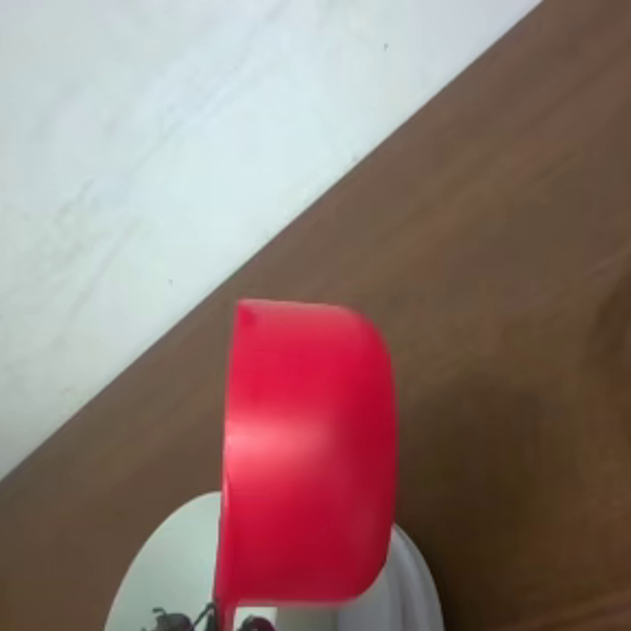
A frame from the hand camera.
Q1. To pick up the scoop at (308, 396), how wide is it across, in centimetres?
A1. About 2.3 cm, judging by the image.

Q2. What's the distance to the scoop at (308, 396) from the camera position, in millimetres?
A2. The camera is 95 mm from the scoop at (308, 396).

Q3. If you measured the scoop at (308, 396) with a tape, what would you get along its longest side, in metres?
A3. Roughly 0.043 m at its longest.

